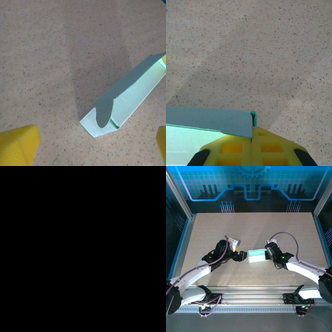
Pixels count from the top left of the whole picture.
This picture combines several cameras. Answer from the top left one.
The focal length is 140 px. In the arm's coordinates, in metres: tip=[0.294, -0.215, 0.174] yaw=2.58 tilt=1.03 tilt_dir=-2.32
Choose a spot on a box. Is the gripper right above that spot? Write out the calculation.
Box: at (133, 91)
Spot straight below the gripper: (69, 148)
Gap right in the picture ~ 0.071 m
Gap up in the picture ~ 0.069 m
Picture right, in the arm's axes = (cos(yaw), sin(yaw)) = (cos(2.58), sin(2.58)) = (-0.846, 0.533)
Picture up, in the arm's axes = (-sin(yaw), cos(yaw)) = (-0.533, -0.846)
Move = gap right * picture right + gap up * picture up = 0.071 * (-0.846, 0.533) + 0.069 * (-0.533, -0.846) = (-0.097, -0.021) m
Goal = tip + move = (0.294, -0.215) + (-0.097, -0.021) = (0.197, -0.236) m
Length of the move = sqrt((-0.097)**2 + (-0.021)**2) = 0.099 m
Lined up (within 0.02 m)? 0.099 >= 0.02, so no
